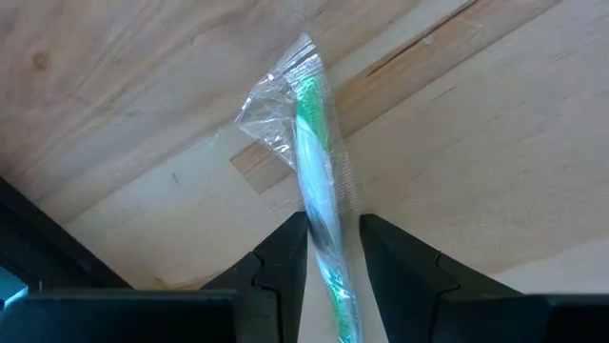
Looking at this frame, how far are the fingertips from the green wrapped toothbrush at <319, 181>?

About 2.7 centimeters straight-line.

